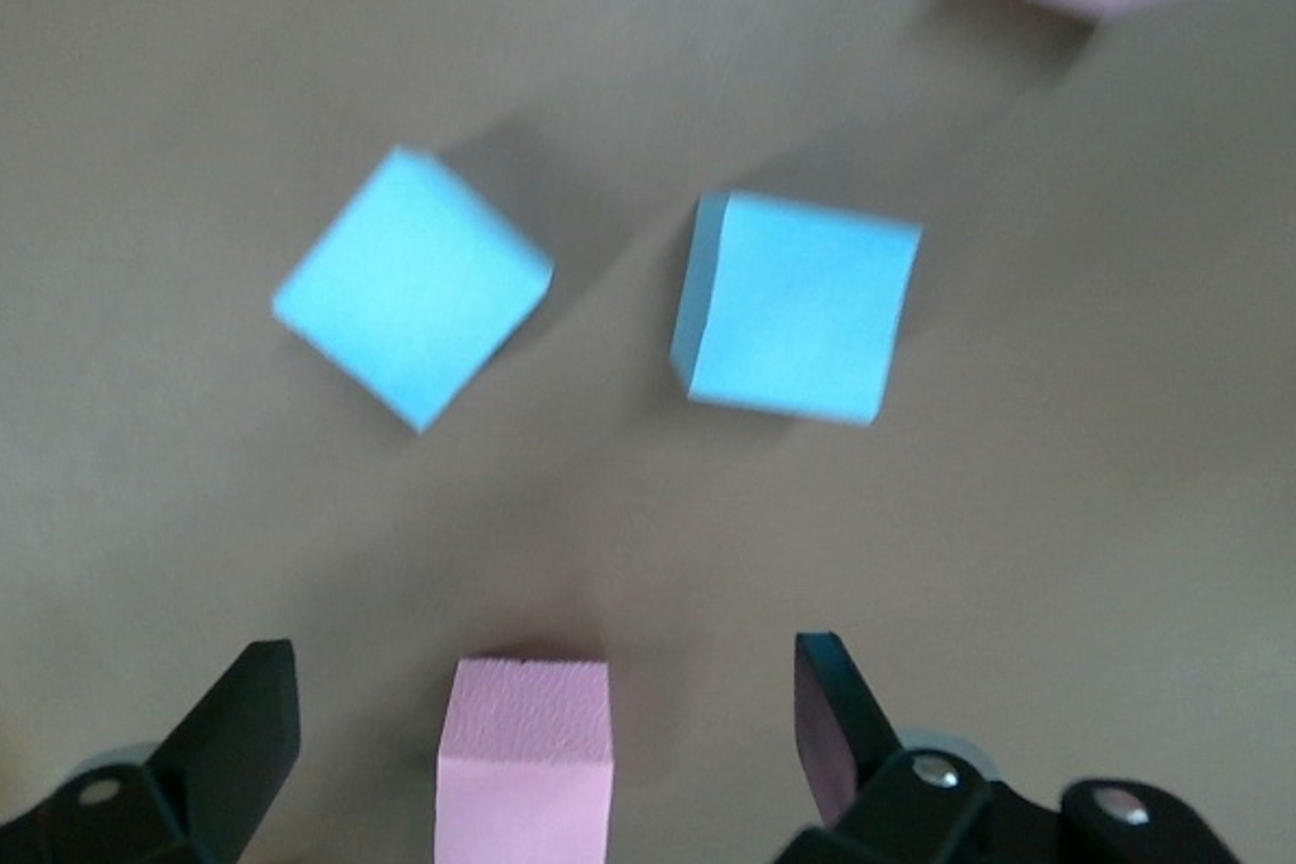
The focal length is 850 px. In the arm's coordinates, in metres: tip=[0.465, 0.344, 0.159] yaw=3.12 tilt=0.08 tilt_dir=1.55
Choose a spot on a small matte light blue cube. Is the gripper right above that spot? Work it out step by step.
Small matte light blue cube: pixel (411, 291)
Where the gripper would land: (570, 420)
Error right in the picture ~ -0.044 m
Error up in the picture ~ 0.057 m
Picture right, in the arm's axes = (cos(yaw), sin(yaw)) = (cos(3.12), sin(3.12)) = (-1.000, 0.022)
Picture up, in the arm's axes = (-sin(yaw), cos(yaw)) = (-0.022, -1.000)
Move = error right * picture right + error up * picture up = -0.044 * (-1.000, 0.022) + 0.057 * (-0.022, -1.000) = (0.043, -0.058) m
Target = tip + move = (0.465, 0.344) + (0.043, -0.058) = (0.508, 0.286) m
Length of the move = sqrt(0.043**2 + (-0.058)**2) = 0.072 m
Lined up (within 0.02 m)? 0.072 >= 0.02, so no
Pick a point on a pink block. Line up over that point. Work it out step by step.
Pink block: pixel (526, 732)
Where the gripper would land: (570, 420)
Error right in the picture ~ -0.017 m
Error up in the picture ~ -0.106 m
Picture right, in the arm's axes = (cos(yaw), sin(yaw)) = (cos(3.12), sin(3.12)) = (-1.000, 0.022)
Picture up, in the arm's axes = (-sin(yaw), cos(yaw)) = (-0.022, -1.000)
Move = error right * picture right + error up * picture up = -0.017 * (-1.000, 0.022) + (-0.106) * (-0.022, -1.000) = (0.019, 0.106) m
Target = tip + move = (0.465, 0.344) + (0.019, 0.106) = (0.484, 0.450) m
Length of the move = sqrt(0.019**2 + 0.106**2) = 0.108 m
Lined up before moving (within 0.02 m)? 0.108 >= 0.02, so no
